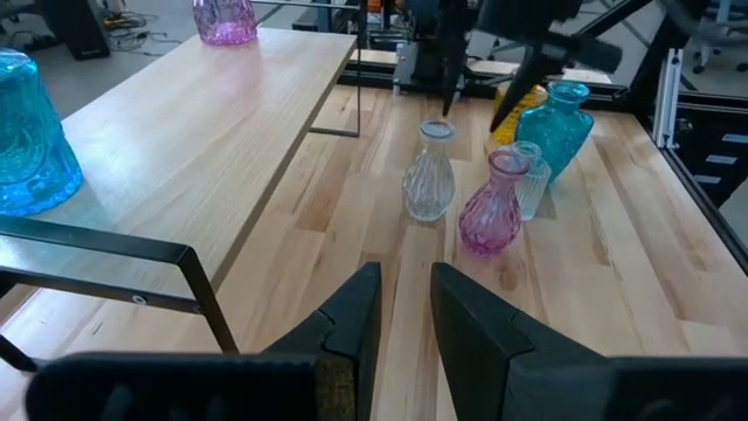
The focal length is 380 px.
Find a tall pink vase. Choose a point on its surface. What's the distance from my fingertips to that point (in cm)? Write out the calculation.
Where the fingertips would meet: at (411, 280), depth ≈ 11.0 cm
Tall pink vase: at (231, 23), depth ≈ 43.4 cm
Ahead = object depth - fingertip depth = 43.4 - 11.0 = 32.4 cm
Right of the fingertips ≈ -17.7 cm
Down from the fingertips ≈ -23.8 cm
Straight-line distance = √(ahead² + right² + down²) = √(32.4² + (-17.7)² + (-23.8)²) = 43.9 cm
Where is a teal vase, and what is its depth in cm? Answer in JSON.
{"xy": [40, 170], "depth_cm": 21.8}
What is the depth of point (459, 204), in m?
0.470
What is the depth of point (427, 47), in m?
0.658
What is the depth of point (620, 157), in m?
0.556
